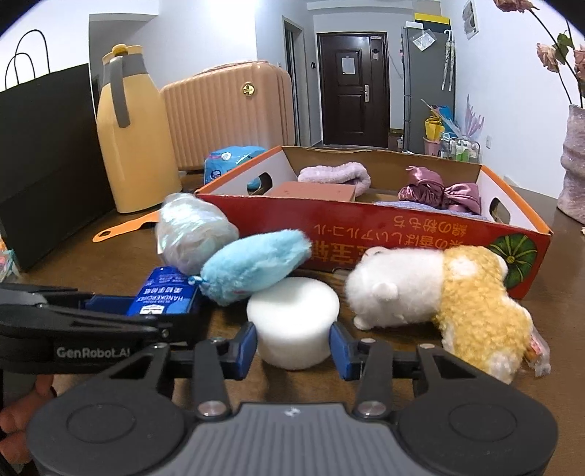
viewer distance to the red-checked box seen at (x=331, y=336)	Not visible.
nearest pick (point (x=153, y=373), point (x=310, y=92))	Point (x=153, y=373).
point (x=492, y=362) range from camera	111 mm.
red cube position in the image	No red cube in this image.
